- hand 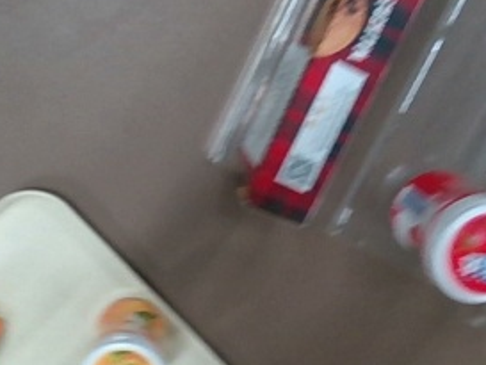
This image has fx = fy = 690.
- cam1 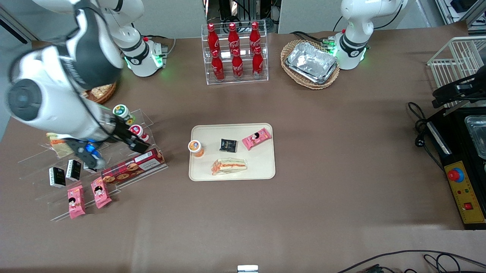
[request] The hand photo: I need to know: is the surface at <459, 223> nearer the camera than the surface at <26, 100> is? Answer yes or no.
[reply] Yes
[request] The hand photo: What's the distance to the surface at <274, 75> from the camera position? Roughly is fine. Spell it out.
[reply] Forty-six centimetres
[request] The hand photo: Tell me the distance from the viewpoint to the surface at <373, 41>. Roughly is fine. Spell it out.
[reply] Thirty-eight centimetres
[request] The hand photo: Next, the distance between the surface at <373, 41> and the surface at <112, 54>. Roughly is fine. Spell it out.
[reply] Nineteen centimetres
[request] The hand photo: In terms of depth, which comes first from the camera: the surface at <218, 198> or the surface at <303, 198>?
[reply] The surface at <303, 198>
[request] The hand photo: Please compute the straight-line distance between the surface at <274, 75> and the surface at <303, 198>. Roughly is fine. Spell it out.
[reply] Ten centimetres
